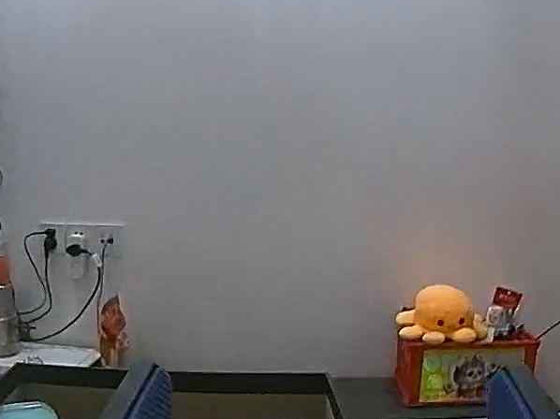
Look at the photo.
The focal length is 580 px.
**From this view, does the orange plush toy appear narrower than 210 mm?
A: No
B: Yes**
B

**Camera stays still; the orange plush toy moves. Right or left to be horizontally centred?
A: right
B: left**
B

